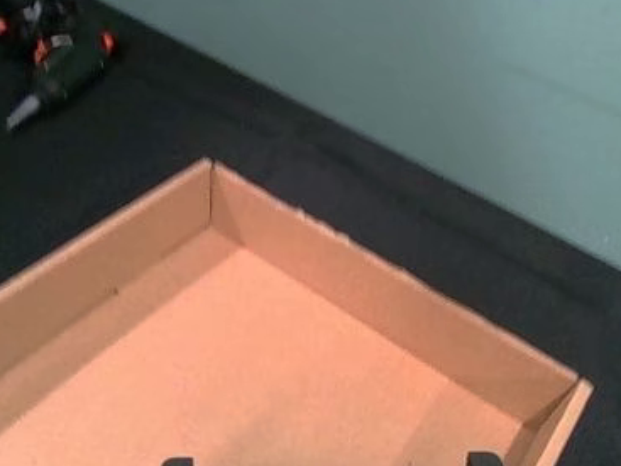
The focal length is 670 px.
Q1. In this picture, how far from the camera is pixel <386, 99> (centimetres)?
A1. 75.3

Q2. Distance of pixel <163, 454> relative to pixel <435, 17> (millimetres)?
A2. 541

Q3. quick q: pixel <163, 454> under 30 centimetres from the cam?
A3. Yes

